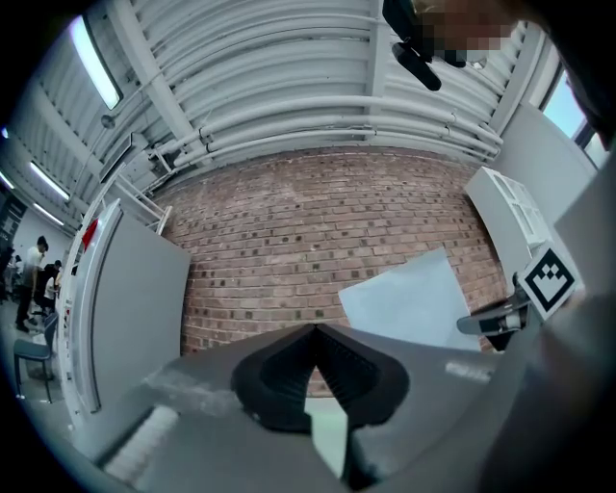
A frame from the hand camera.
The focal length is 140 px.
What's the distance from my viewpoint to the spot at pixel (285,217)?
The spot at pixel (285,217) is at a depth of 0.886m.
By how much does the camera's distance to the spot at pixel (205,240) exceed its distance to the spot at pixel (183,272)?
Along the optical axis, the spot at pixel (205,240) is offset behind the spot at pixel (183,272) by 0.205m.
Estimate depth: the spot at pixel (251,215).
The spot at pixel (251,215) is at a depth of 0.925m.
checking depth order, the spot at pixel (279,298) or the spot at pixel (176,222) nearer the camera?
For the spot at pixel (279,298) versus the spot at pixel (176,222), closer to the camera is the spot at pixel (279,298).
Between the spot at pixel (176,222) and the spot at pixel (205,240), what's the distance?
In the real scene, the spot at pixel (176,222) and the spot at pixel (205,240) are separated by 0.509m, point to point.
What's the z-distance of the spot at pixel (339,223) from the camera?
Looking through the camera, the spot at pixel (339,223) is about 0.828m away.
Distance between the spot at pixel (279,298) and the spot at pixel (183,272) please
The actual distance between the spot at pixel (279,298) and the spot at pixel (183,272) is close to 0.602m.
